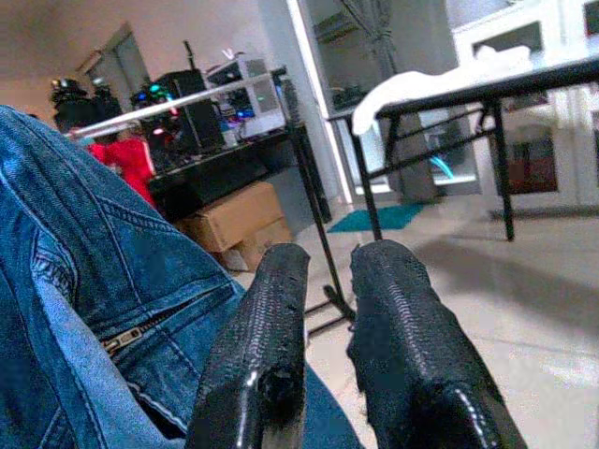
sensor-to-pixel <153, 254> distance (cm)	20.9
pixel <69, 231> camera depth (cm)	17.4
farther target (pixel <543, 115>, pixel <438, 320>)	pixel <543, 115>
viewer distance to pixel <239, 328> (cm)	6.4
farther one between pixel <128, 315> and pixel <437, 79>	pixel <437, 79>
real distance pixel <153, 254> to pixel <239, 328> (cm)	16.2
